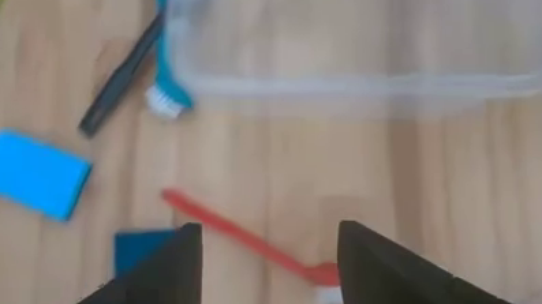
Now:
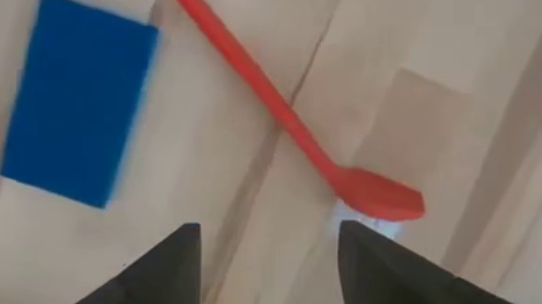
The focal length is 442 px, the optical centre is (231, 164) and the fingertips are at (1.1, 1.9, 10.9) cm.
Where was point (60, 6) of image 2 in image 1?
[125, 236]
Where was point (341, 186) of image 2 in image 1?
[316, 278]
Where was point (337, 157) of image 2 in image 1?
[308, 262]
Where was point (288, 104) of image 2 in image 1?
[265, 242]
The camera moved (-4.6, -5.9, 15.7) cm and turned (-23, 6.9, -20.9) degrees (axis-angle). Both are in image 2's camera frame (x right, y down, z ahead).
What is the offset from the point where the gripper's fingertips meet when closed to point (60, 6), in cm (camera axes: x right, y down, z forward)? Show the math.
Same point in image 1: (125, 236)
Lens distortion: small, but there's too little parallax to triangulate reliably
Estimated depth ≈ 22.7 cm
Right of the camera = (x - centre x) * depth / focal length = (60 - 231) * 22.7 / 442 = -8.8 cm
Down from the camera = (y - centre y) * depth / focal length = (6 - 164) * 22.7 / 442 = -8.1 cm
Offset = (right, down, depth) - fingertips = (-8.8, -8.1, 22.7) - (1.1, 1.9, 10.9) = (-9.9, -10.0, 11.8) cm
Between the fingers? no
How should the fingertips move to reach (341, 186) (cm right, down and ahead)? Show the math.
Same point in image 1: (316, 278)
Lens distortion: small
Corrected for the turn = (316, 278) rotated by (23, -6.9, 20.9) degrees = (248, 113)
Shift in x = 248 - 341 = -93 px
Pixels from centre = 248 - 231 = 17 px
Depth = (focal length * move right - pixels from centre * move ahead) / shift = (442 * (-4.6) - 17 * 15.7) / (-93) = (-2033.2 - 266.9) / (-93) = -2300.1 / (-93) = 24.7 cm
Right of the camera = (x - centre x) * depth / focal length = (341 - 231) * 24.7 / 442 = 6.1 cm
Down from the camera = (y - centre y) * depth / focal length = (186 - 164) * 24.7 / 442 = 1.2 cm
Offset = (right, down, depth) - fingertips = (6.1, 1.2, 24.7) - (1.1, 1.9, 10.9) = (5.0, -0.7, 13.8) cm
Between the fingers? no
